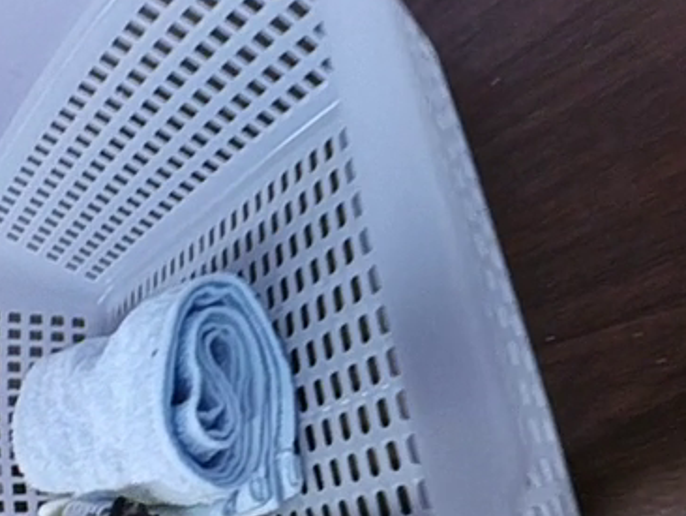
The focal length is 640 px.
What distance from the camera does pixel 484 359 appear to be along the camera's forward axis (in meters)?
0.08

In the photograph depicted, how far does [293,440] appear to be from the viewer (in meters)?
0.24

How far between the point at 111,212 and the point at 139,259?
0.04 meters

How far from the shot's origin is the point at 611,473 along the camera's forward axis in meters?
0.16

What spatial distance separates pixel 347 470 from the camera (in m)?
0.23

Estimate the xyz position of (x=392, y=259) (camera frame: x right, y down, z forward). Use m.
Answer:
(0.008, 0.000, 0.098)

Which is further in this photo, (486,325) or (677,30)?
(677,30)

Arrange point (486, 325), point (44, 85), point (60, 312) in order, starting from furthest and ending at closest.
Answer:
point (60, 312) → point (44, 85) → point (486, 325)

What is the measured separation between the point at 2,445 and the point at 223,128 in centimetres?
22.5

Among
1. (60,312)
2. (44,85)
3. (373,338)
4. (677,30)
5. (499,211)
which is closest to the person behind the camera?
(677,30)

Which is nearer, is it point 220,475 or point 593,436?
point 593,436

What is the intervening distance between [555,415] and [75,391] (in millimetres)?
215

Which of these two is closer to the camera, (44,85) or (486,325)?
(486,325)

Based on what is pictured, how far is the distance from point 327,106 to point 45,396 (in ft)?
0.67

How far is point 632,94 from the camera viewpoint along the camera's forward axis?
177 mm

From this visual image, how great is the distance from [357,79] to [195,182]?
211 millimetres

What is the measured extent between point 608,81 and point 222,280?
0.525 feet

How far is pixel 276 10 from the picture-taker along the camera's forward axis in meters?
0.23

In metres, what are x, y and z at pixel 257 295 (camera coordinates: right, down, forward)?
(-0.037, 0.017, 0.278)

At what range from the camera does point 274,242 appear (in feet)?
0.91

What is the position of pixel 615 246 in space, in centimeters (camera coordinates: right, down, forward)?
(8.0, -0.2, 17.5)

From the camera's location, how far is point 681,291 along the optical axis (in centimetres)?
15.8

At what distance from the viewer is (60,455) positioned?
289 mm
